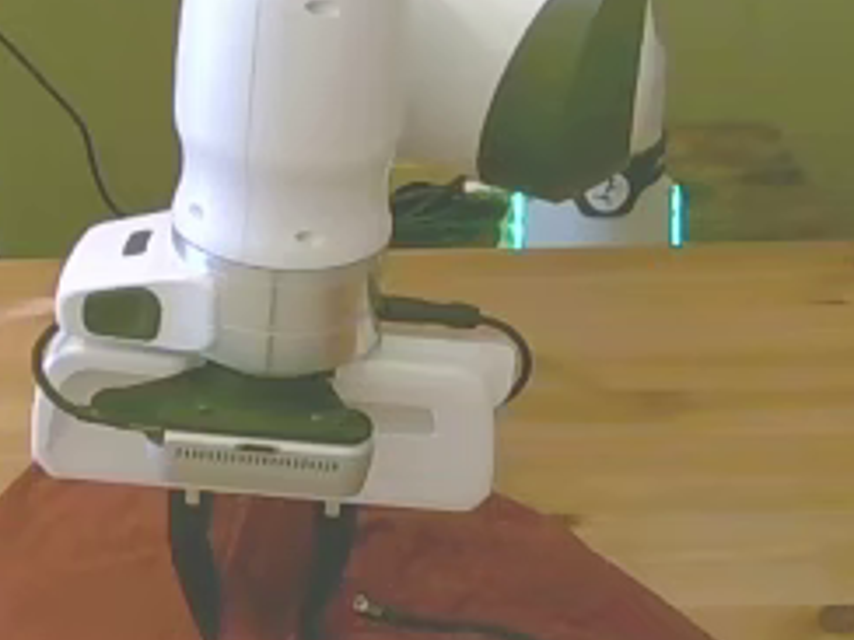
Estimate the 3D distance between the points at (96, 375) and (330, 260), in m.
0.121
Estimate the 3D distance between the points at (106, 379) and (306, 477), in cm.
9.5
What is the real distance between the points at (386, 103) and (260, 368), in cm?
11.6
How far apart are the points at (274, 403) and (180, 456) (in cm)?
4.9
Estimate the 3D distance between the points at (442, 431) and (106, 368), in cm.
14.4
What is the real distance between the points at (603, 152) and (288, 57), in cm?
14.7
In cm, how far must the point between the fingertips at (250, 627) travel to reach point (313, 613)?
3.8
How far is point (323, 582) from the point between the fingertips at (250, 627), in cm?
5.4
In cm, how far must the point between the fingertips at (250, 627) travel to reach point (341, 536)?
8.0
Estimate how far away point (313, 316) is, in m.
0.530
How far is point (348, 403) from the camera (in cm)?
57.9
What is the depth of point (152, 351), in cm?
55.4
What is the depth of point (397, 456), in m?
0.589
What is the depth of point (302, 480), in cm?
59.6
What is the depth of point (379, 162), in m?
0.517
